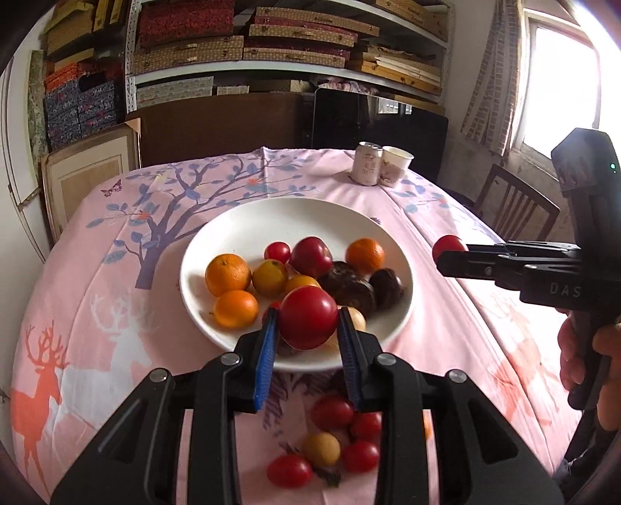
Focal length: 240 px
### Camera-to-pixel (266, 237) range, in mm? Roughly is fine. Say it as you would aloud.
Three hundred eighteen millimetres

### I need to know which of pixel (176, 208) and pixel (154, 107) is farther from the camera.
Pixel (154, 107)

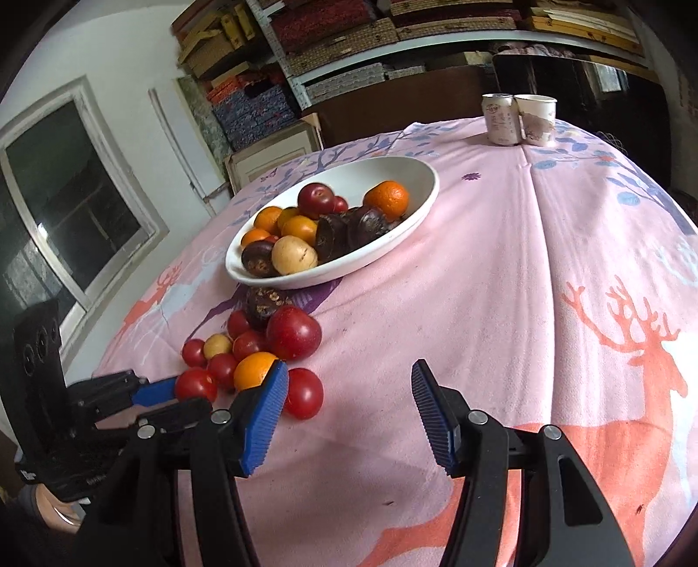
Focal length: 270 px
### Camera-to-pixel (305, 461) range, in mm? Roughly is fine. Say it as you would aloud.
One hundred thirty-one millimetres

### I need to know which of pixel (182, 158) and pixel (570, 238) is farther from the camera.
Pixel (182, 158)

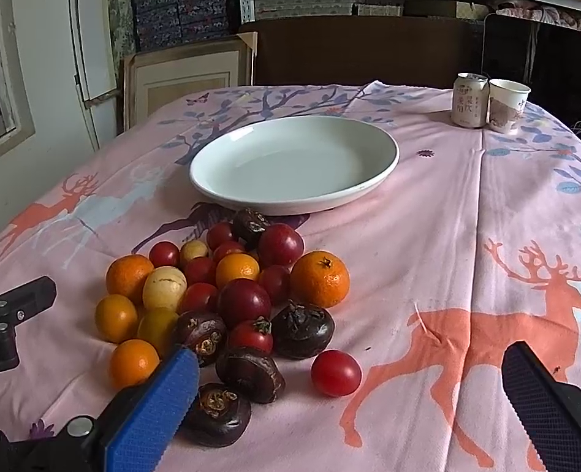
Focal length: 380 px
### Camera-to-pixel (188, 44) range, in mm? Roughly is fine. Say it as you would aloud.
One thousand four hundred forty-four millimetres

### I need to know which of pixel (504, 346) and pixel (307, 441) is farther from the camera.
Pixel (504, 346)

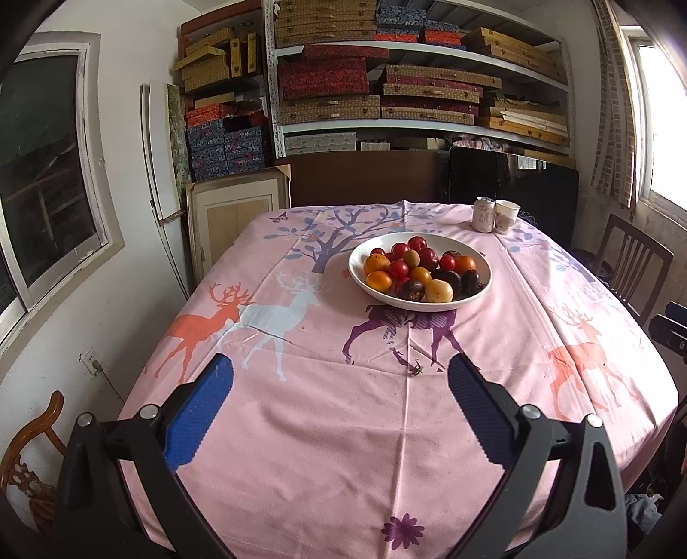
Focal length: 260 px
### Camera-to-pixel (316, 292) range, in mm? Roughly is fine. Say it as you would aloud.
Four hundred forty-five millimetres

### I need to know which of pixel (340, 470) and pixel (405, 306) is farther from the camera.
Pixel (405, 306)

